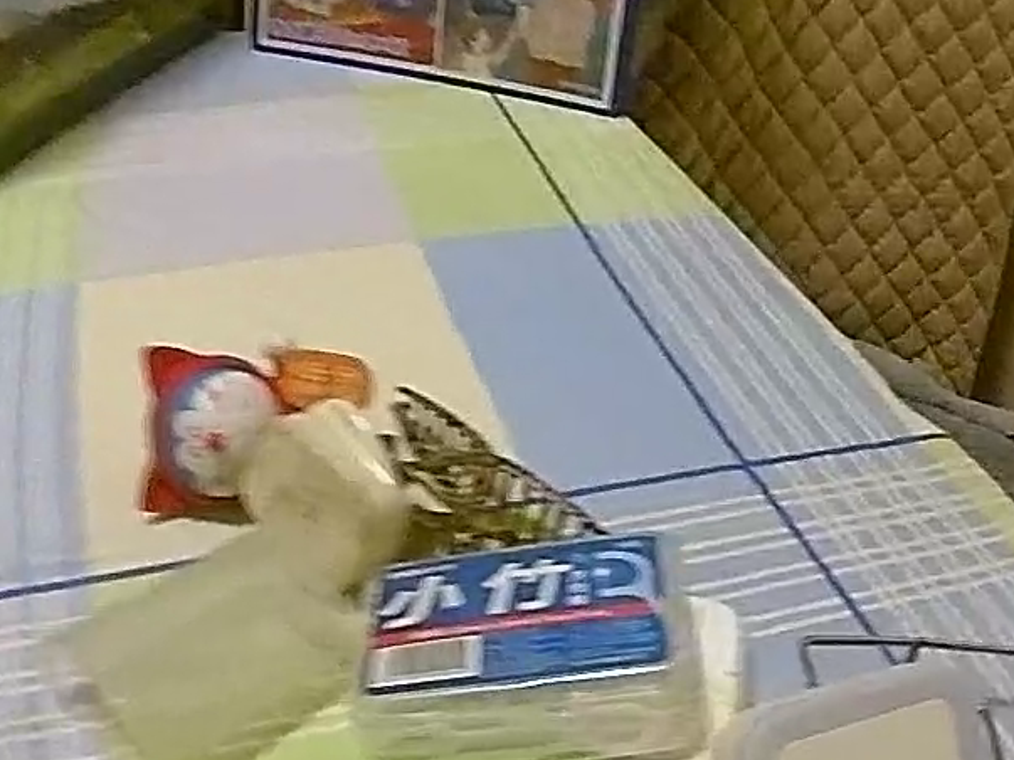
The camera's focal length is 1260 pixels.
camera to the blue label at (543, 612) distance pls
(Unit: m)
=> Approximately 0.310 meters
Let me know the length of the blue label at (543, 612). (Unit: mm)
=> Approximately 75 millimeters
